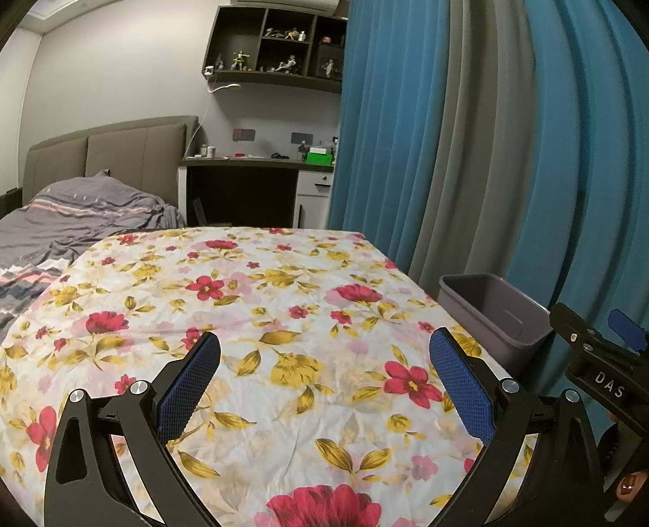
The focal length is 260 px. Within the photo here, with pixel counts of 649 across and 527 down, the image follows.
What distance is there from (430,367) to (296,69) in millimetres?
1920

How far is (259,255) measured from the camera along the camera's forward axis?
0.553m

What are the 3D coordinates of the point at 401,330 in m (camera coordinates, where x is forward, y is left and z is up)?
(0.373, -0.116, -0.102)

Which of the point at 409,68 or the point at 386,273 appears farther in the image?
the point at 409,68

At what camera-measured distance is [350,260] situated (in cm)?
59.7

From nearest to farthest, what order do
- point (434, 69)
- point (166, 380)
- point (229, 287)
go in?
point (166, 380), point (229, 287), point (434, 69)

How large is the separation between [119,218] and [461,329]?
1470mm

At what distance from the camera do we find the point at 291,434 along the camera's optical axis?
0.200 metres

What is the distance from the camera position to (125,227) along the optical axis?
922mm

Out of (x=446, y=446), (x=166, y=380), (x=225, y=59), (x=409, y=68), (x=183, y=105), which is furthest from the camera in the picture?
(x=183, y=105)

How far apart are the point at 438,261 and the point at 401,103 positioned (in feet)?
1.908

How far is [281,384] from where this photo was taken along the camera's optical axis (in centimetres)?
25.6

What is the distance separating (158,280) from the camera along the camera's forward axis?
0.398 metres

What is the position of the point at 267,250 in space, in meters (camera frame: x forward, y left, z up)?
(0.586, 0.131, 0.030)

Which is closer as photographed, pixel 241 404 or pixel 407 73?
pixel 241 404

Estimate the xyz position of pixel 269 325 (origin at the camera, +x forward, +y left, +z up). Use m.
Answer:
(0.345, 0.076, -0.086)

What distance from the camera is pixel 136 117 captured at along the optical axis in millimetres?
1349

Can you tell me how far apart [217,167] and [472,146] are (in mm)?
1498

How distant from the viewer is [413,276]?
2.474 feet

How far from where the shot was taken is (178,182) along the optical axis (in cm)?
125.3

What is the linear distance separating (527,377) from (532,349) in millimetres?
141

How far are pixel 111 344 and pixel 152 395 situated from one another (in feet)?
0.949

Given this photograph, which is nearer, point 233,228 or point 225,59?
point 233,228
